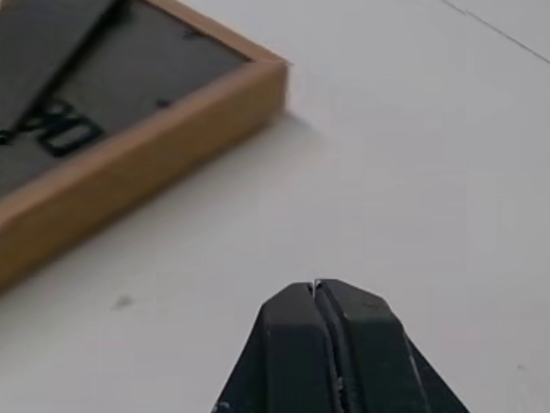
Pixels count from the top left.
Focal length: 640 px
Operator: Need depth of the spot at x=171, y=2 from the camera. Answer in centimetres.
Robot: Somewhere near 25.3 cm.
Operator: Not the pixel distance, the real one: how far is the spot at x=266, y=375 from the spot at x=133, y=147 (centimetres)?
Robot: 13.8 cm or so.
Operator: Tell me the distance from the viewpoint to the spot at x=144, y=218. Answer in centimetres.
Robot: 20.1 cm or so.
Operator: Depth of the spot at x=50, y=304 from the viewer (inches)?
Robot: 6.9 in from the camera.
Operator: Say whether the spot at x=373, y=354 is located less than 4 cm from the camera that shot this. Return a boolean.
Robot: False
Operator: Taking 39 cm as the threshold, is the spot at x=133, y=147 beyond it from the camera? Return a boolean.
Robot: False
